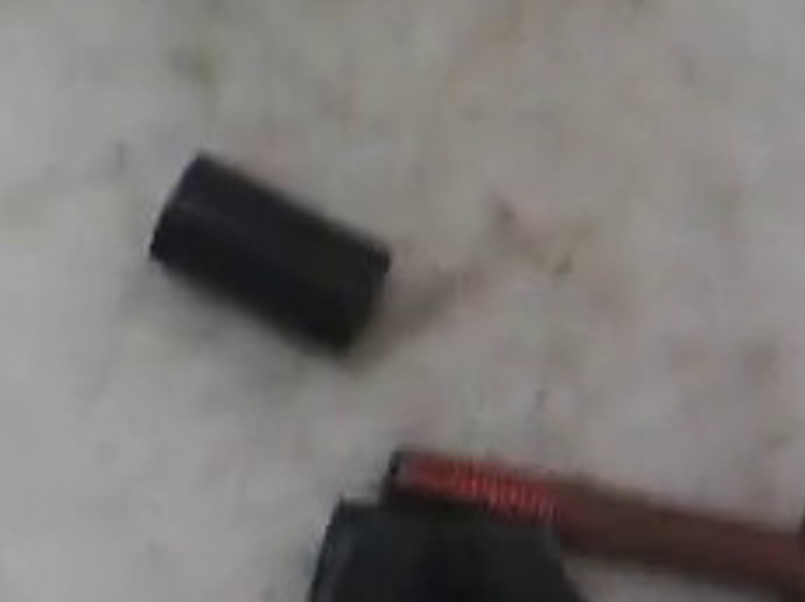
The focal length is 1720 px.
* **breadth of the loose sleeve seen at (267, 253):** 1.7 cm
* **approx. length of the loose sleeve seen at (267, 253):** 3.5 cm
* **camera range to the loose sleeve seen at (267, 253):** 25.3 cm
